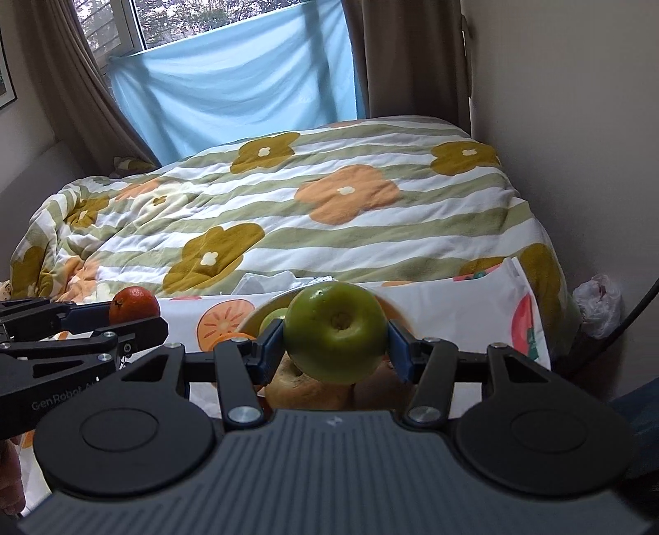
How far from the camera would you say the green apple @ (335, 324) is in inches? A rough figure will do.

Close to 5 in.

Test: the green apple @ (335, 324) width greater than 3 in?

no

